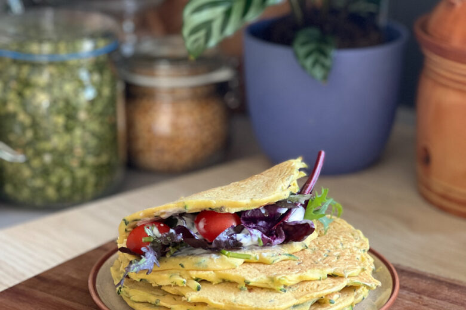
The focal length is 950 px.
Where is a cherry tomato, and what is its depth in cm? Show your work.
Position in the image: (214, 223)
Edges: (196, 226), (239, 219)
Span in the image = sqrt((239 - 196)^2 + (226 - 219)^2) = 44 px
Real span: about 2.7 cm
Distance from the camera = focal length * real span / span in the image = 950 * 2.7 / 44 = 58.3 cm
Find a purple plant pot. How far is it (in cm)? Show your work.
Position in the image: (323, 105)
Edges: (247, 95), (396, 104)
Span in the image = sqrt((396 - 247)^2 + (104 - 95)^2) = 149 px
Real span: about 13.3 cm
Distance from the camera = focal length * real span / span in the image = 950 * 13.3 / 149 = 84.8 cm
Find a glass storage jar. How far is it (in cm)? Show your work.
Position in the image: (175, 107)
Edges: (171, 37), (179, 170)
Span in the image = sqrt((179 - 171)^2 + (170 - 37)^2) = 133 px
Real span: about 13.3 cm
Distance from the camera = focal length * real span / span in the image = 950 * 13.3 / 133 = 95.0 cm
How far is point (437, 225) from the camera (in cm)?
78.0
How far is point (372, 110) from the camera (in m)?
0.845
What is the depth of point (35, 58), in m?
0.836
